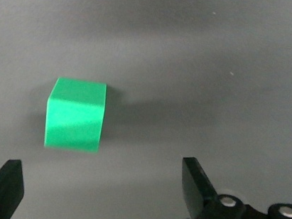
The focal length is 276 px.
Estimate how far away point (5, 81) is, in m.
0.196
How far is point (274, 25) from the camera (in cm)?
18.4
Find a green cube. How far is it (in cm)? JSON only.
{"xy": [75, 115], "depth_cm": 16.8}
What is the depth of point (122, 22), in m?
0.182
